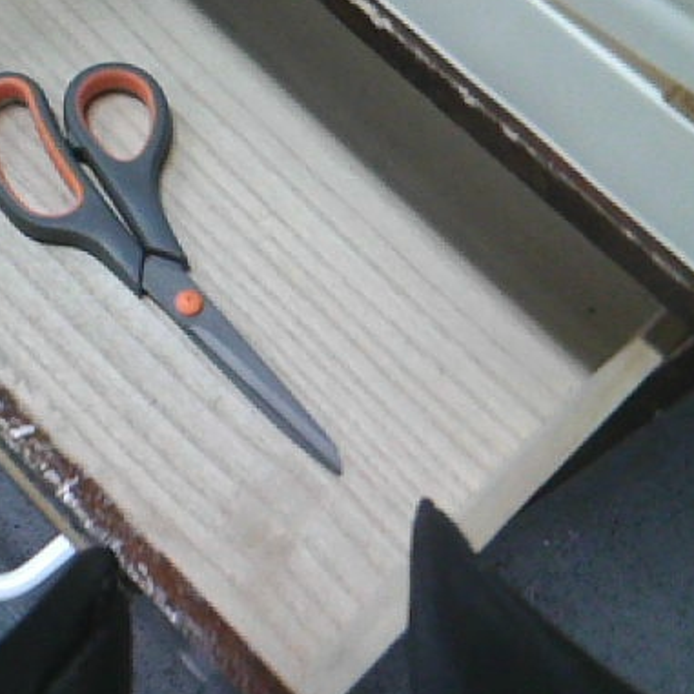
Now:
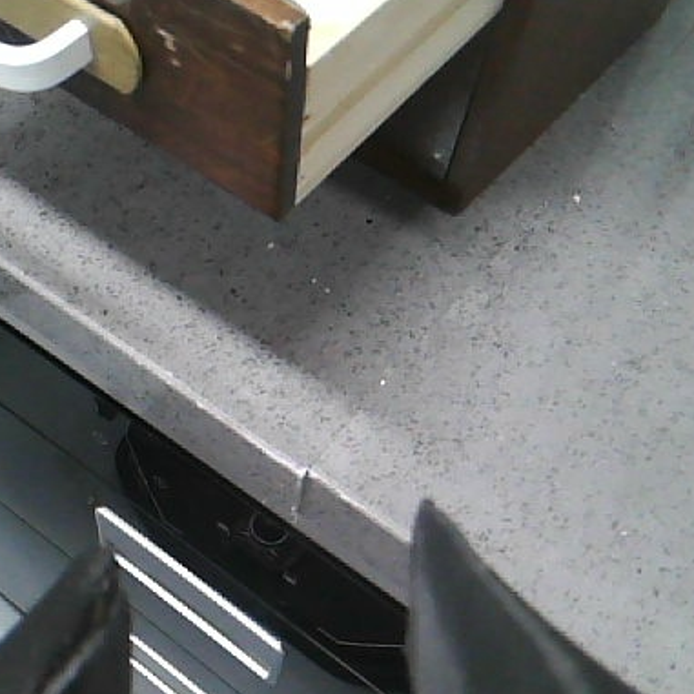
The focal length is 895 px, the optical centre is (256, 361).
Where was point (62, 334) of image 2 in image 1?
hidden
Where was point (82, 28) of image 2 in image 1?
[71, 536]
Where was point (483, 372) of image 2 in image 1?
out of view
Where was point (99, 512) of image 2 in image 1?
hidden
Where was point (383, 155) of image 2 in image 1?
hidden
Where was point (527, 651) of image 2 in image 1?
on the gripper
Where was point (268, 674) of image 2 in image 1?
out of view
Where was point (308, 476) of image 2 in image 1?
out of view
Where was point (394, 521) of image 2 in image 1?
out of view
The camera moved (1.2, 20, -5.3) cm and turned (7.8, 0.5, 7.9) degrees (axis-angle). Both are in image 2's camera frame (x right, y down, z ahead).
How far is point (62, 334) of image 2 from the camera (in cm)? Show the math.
Match in image 1: hidden, so can't triangulate
Depth ≈ 43.4 cm
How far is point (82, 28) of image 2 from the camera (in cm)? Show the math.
Match in image 1: (71, 536)
Lens distortion: small
Without the rotation = (71, 536) rotated by (-7.8, -0.5, -7.9) degrees = (91, 693)
Disparity in y = 693 − 28 = 665 px
Pixels from centre = 693 − 361 = 332 px
Depth = (focal length × move down − pixels from centre × move ahead) / disparity = (895 × 20 − 332 × (-5.3)) / 665 = (17900 − (-1759.6)) / 665 = 19659.6 / 665 = 29.6 cm
